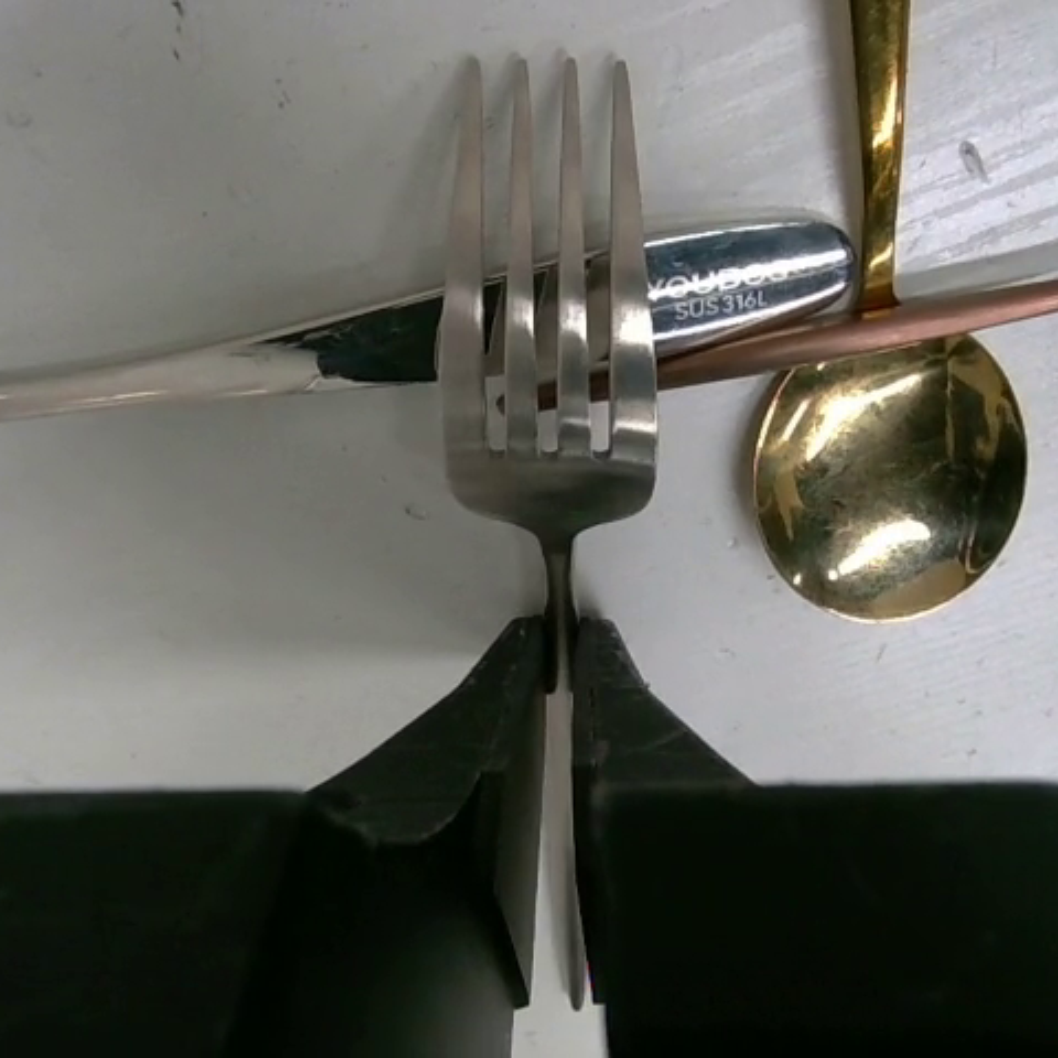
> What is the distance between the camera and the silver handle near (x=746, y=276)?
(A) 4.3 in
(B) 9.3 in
A
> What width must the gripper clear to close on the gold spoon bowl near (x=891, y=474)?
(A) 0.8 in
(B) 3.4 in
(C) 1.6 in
C
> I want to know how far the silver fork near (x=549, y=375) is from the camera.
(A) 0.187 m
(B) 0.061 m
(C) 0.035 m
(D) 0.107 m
D
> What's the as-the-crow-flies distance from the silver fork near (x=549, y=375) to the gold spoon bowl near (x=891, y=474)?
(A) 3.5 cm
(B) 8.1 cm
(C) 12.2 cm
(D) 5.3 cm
D
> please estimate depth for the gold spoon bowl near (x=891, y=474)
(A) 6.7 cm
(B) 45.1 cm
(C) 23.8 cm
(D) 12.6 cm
D
